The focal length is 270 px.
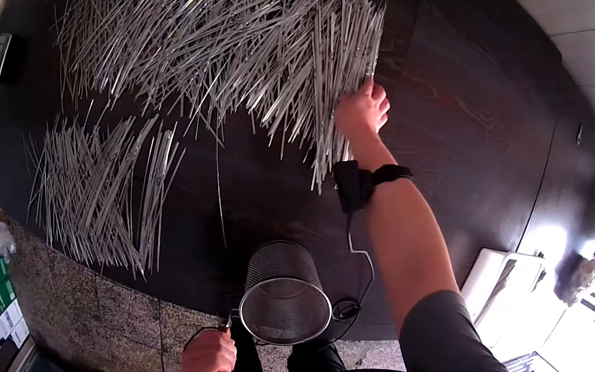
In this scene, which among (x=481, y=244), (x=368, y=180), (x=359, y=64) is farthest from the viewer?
(x=481, y=244)

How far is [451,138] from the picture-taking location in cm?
55.0

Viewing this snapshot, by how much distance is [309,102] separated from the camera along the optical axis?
489 millimetres

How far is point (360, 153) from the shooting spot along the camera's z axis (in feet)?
1.292

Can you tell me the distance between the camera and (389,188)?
0.326 metres

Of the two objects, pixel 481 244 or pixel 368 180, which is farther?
pixel 481 244

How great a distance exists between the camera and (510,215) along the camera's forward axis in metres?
0.638

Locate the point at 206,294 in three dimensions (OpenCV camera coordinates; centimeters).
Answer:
(-22.3, 25.8, 56.9)

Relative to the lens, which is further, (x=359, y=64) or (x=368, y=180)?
(x=359, y=64)

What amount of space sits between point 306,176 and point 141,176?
349 mm

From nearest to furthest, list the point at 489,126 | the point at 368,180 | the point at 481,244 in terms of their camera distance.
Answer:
the point at 368,180
the point at 489,126
the point at 481,244

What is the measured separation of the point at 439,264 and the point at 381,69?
0.414 m

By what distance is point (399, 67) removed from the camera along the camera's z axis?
50.1cm

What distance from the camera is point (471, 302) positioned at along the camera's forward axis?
23.26 inches

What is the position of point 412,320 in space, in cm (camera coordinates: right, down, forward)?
(11.3, 13.9, 22.5)

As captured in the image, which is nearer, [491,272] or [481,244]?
[491,272]

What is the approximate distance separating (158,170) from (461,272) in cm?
86.0

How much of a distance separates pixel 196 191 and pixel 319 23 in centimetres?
40.9

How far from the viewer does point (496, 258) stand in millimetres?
570

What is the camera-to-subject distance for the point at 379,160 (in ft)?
1.176

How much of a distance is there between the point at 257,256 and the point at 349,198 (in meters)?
0.257

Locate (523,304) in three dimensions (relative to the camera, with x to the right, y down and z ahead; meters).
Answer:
(0.785, 0.444, 0.611)

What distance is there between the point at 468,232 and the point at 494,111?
351mm
